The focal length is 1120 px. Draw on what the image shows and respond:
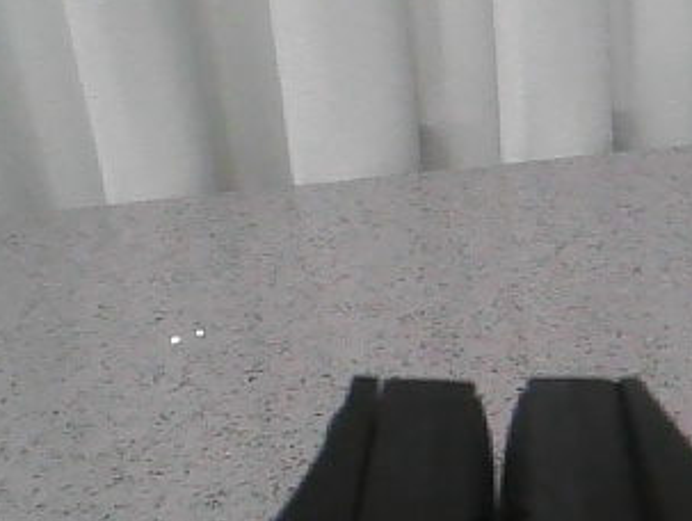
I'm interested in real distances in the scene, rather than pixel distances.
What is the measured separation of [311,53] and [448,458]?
586 millimetres

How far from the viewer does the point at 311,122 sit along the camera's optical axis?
687 millimetres

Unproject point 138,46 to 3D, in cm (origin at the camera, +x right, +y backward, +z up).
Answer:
(-12.2, -68.2, 12.7)

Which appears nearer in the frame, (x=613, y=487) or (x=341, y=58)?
(x=613, y=487)

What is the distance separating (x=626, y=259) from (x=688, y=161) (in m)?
0.14

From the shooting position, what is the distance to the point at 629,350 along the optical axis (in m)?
0.47

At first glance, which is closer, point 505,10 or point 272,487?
point 272,487

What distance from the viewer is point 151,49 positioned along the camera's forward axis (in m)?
0.69

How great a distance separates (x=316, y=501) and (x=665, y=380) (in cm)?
37.5

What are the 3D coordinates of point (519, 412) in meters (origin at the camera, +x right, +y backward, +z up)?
(0.017, -0.110, -0.015)

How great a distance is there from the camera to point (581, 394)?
111 millimetres

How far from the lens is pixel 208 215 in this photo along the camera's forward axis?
67.8 cm

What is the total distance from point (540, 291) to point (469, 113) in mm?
216

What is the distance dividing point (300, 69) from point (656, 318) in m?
0.28

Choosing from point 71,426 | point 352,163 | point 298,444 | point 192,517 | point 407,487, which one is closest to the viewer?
point 407,487

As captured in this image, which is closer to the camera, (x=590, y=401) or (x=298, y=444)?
(x=590, y=401)

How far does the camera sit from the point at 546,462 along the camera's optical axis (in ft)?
0.33

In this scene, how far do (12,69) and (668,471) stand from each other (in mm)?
693

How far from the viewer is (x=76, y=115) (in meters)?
0.74

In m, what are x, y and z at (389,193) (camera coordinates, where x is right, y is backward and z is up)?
(0.026, -0.672, 0.040)

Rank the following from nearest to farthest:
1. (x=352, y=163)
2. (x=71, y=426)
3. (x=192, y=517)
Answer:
(x=192, y=517) < (x=71, y=426) < (x=352, y=163)

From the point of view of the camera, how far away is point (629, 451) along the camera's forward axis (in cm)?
10.1

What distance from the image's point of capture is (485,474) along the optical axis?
0.327 ft
